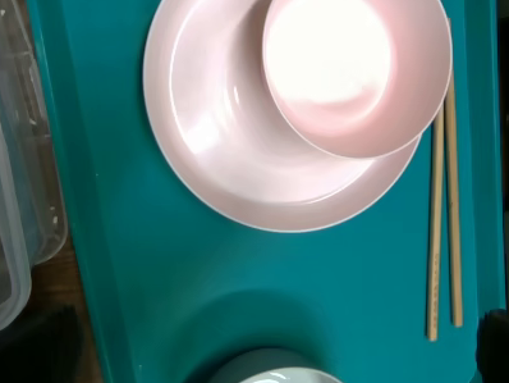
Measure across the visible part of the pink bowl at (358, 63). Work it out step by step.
Physical span ≈ 11.4 cm
Opposite edges: (264, 51), (452, 51)
Apparent span = 452 − 264 = 188 px
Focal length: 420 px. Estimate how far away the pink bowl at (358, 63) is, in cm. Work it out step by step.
Depth = focal length × physical span / apparent span = 420 × 11.4 / 188 = 25.5 cm
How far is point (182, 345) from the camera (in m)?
0.277
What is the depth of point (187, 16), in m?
0.248
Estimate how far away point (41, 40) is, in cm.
22.2
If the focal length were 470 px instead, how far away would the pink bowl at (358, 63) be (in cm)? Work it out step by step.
Depth = focal length × physical span / apparent span = 470 × 11.4 / 188 = 28.5 cm
